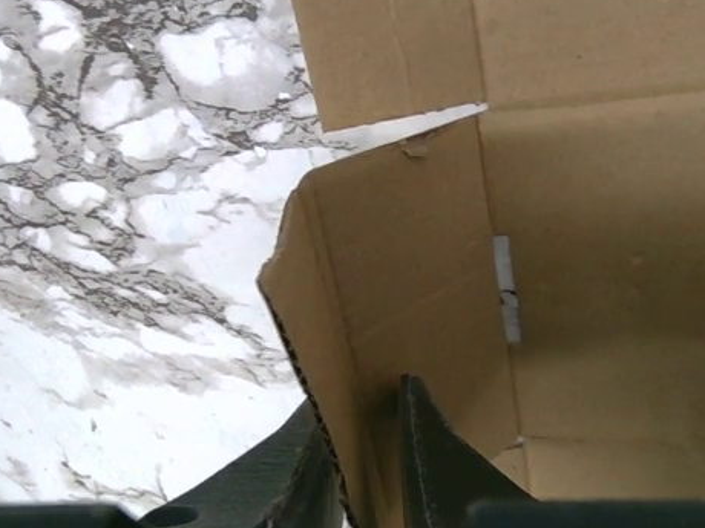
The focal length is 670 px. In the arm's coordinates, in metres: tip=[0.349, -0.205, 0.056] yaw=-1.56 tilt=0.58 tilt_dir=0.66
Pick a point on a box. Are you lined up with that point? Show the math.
Box: at (386, 297)
Spot straight below the gripper: (430, 319)
Gap right in the image ≈ 0.002 m
Gap up in the image ≈ 0.022 m
Image right, in the arm's axes = (cos(yaw), sin(yaw)) = (cos(-1.56), sin(-1.56)) = (0.011, -1.000)
Image up, in the arm's axes = (-sin(yaw), cos(yaw)) = (1.000, 0.011)
Move = gap right · image right + gap up · image up = 0.002 · (0.011, -1.000) + 0.022 · (1.000, 0.011) = (0.022, -0.002) m
Goal = tip + move = (0.349, -0.205) + (0.022, -0.002) = (0.371, -0.207) m
Length of the move = √(0.022² + (-0.002)²) = 0.022 m
Lined up (within 0.02 m)? 0.022 ≥ 0.02, so no
